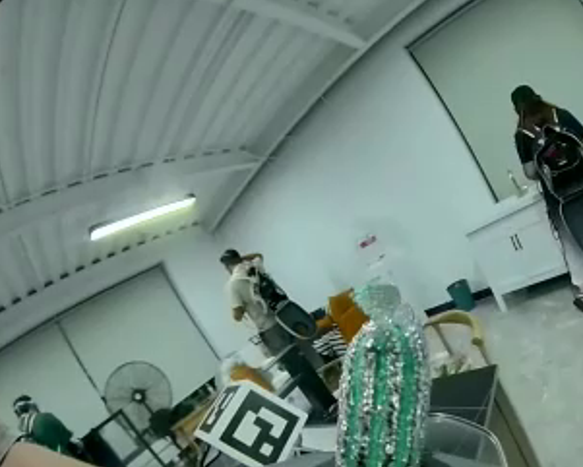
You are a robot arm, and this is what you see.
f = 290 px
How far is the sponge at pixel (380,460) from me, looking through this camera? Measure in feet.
Around 0.2ft.

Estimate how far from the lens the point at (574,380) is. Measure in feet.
Close to 2.7ft.

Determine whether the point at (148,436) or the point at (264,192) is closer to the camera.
Closer: the point at (148,436)

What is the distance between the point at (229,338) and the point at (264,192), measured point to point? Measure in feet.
It's about 7.8ft.

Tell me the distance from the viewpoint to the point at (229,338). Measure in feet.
I'd estimate 15.6ft.

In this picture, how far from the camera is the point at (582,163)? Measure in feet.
3.9ft, roughly.

